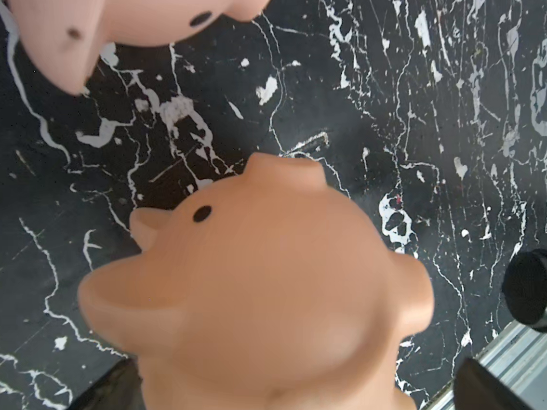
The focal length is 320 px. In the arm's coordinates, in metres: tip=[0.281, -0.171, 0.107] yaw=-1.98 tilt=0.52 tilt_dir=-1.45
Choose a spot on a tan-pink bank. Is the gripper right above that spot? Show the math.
Tan-pink bank: at (264, 305)
Spot straight below the gripper: (300, 377)
Gap right in the picture ≈ -0.008 m
Gap up in the picture ≈ 0.018 m
Picture right, in the arm's axes = (cos(yaw), sin(yaw)) = (cos(-1.98), sin(-1.98)) = (-0.398, -0.917)
Picture up, in the arm's axes = (-sin(yaw), cos(yaw)) = (0.917, -0.398)
Move = gap right * picture right + gap up * picture up = -0.008 * (-0.398, -0.917) + 0.018 * (0.917, -0.398) = (0.020, 0.000) m
Target = tip + move = (0.281, -0.171) + (0.020, 0.000) = (0.301, -0.171) m
Length of the move = sqrt(0.020^2 + 0.000^2) = 0.02000 m
Lined up (within 0.02 m)? 0.02000 >= 0.02, so no
